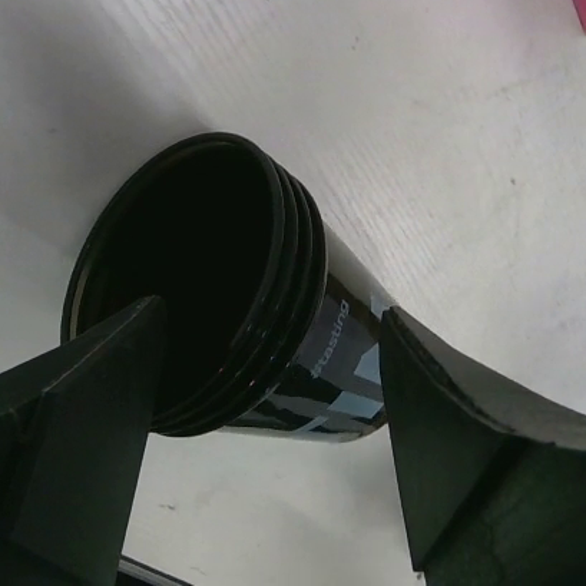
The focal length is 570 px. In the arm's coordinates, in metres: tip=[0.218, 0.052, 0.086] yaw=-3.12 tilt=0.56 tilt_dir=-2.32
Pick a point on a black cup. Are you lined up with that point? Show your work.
Black cup: pixel (214, 231)
Where the gripper would land: (270, 313)
Error right in the picture: about -0.004 m
Error up in the picture: about 0.008 m
Picture right, in the arm's axes = (cos(yaw), sin(yaw)) = (cos(-3.12), sin(-3.12)) = (-1.000, -0.022)
Picture up, in the arm's axes = (-sin(yaw), cos(yaw)) = (0.022, -1.000)
Move = error right * picture right + error up * picture up = -0.004 * (-1.000, -0.022) + 0.008 * (0.022, -1.000) = (0.004, -0.008) m
Goal = tip + move = (0.218, 0.052) + (0.004, -0.008) = (0.222, 0.044) m
Distance to move = sqrt(0.004^2 + (-0.008)^2) = 0.009 m
Lined up (within 0.02 m)? 0.009 < 0.02, so yes
